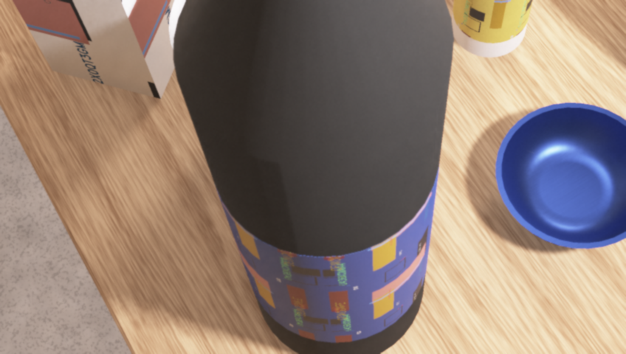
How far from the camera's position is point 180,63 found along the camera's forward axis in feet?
1.007

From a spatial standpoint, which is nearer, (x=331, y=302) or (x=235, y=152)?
(x=235, y=152)

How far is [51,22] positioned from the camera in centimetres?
53.2

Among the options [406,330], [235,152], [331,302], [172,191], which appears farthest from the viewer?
[172,191]

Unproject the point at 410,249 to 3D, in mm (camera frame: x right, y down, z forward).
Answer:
(39, 29, 398)

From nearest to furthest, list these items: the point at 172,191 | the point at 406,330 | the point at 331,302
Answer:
the point at 331,302, the point at 406,330, the point at 172,191

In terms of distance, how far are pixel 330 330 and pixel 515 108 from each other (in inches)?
7.35

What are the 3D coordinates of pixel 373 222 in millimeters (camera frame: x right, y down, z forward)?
(21, 16, 345)

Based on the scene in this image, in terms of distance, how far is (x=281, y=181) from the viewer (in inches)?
12.12

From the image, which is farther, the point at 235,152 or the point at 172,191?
the point at 172,191

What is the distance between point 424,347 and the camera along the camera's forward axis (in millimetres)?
506

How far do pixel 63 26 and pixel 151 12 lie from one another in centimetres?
4.8

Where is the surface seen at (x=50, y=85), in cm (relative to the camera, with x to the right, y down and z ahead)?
(-15.3, -5.4, 58.5)

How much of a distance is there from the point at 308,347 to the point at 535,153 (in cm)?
16.4

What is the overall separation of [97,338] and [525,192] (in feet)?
3.406

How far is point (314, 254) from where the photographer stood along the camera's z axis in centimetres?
36.3

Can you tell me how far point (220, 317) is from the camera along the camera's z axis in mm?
519

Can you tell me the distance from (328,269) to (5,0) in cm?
33.7

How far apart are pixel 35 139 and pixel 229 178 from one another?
274 mm

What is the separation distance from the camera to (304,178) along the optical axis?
0.994 ft

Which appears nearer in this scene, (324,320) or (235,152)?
(235,152)

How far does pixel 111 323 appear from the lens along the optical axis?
1461 mm

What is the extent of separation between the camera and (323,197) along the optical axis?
316 mm
